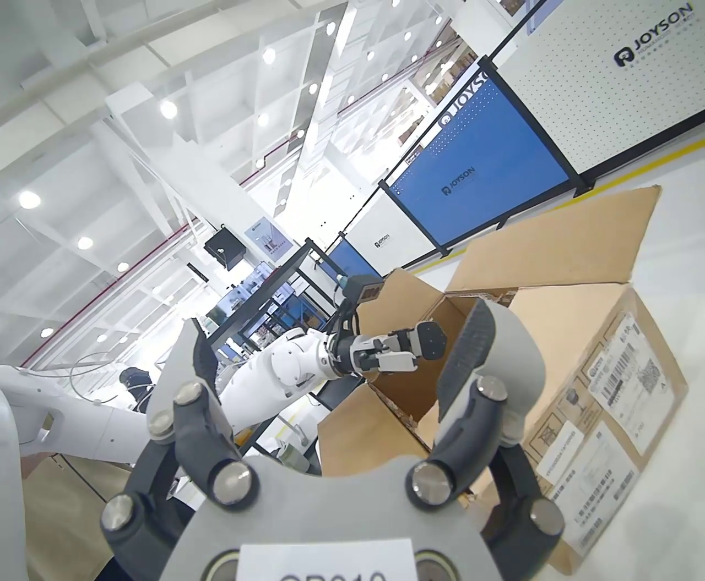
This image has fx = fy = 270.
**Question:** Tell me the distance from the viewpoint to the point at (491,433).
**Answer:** 7.0 cm

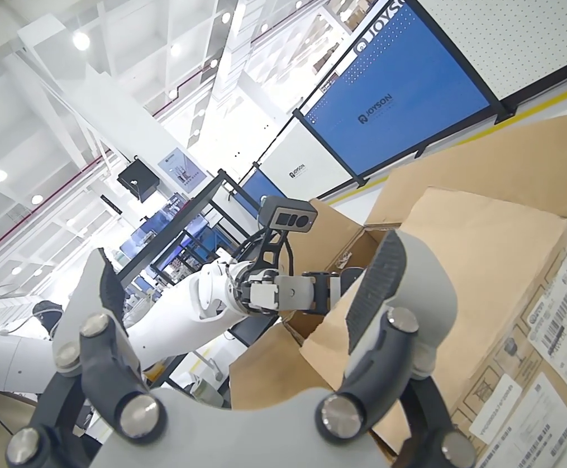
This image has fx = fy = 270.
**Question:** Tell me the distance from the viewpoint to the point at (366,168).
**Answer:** 307.7 cm

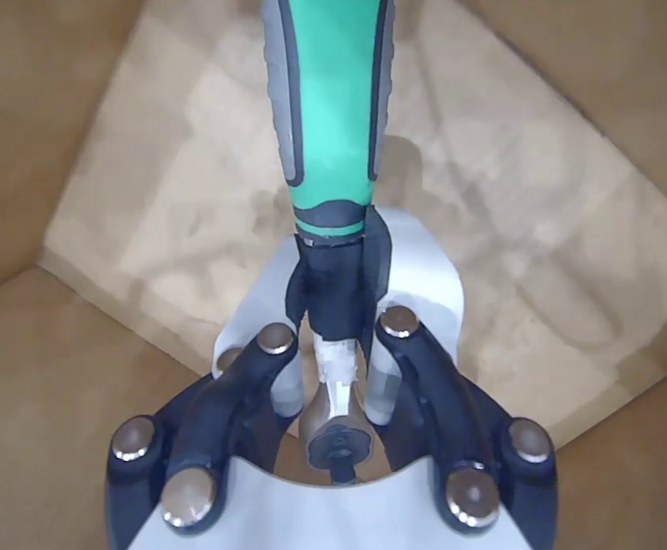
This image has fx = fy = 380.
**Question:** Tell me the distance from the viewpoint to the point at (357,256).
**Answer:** 11.2 cm

